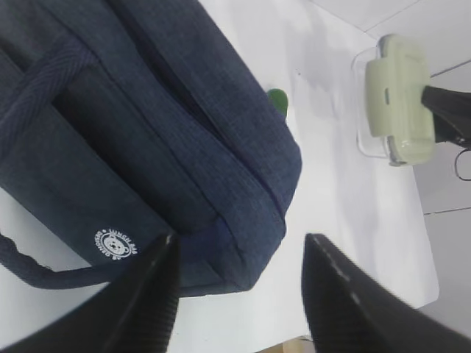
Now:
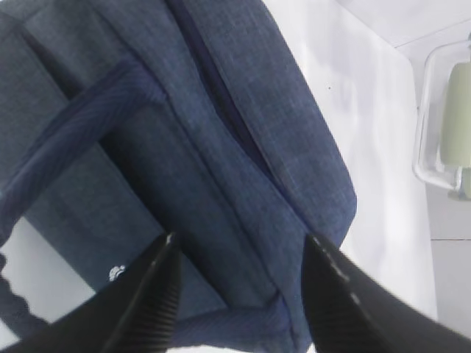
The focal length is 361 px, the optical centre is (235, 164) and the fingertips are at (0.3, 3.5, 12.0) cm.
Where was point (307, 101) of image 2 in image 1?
[239, 68]
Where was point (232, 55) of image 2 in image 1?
[165, 33]
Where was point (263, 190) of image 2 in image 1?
[204, 140]
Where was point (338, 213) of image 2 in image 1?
[283, 162]
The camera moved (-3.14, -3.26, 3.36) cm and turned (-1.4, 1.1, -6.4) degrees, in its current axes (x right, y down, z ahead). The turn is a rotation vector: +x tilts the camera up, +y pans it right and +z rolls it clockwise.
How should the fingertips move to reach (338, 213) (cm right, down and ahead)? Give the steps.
Same point in image 1: (283, 162)
Lens distortion: small
With the camera's turn undone = (283, 162) rotated by (1.4, -1.1, 6.4) degrees = (276, 158)
Parallax in x = 276 - 338 = -62 px
Pixels from centre = 276 - 235 = 41 px
Depth = (focal length * move right - pixels from centre * move ahead) / parallax = (361 * (-3.14) - 41 * 3.36) / (-62) = (-1133.54 - 137.76) / (-62) = -1271.3 / (-62) = 20.5 cm
Right of the camera = (x - centre x) * depth / focal length = (338 - 235) * 20.5 / 361 = 5.8 cm
Down from the camera = (y - centre y) * depth / focal length = (213 - 164) * 20.5 / 361 = 2.8 cm
From the fingertips = (right, down, depth) - fingertips = (5.8, 2.8, 20.5) - (0.3, 3.5, 12.0) = (5.5, -0.7, 8.5) cm
Would closing now pinch that exact spot? no
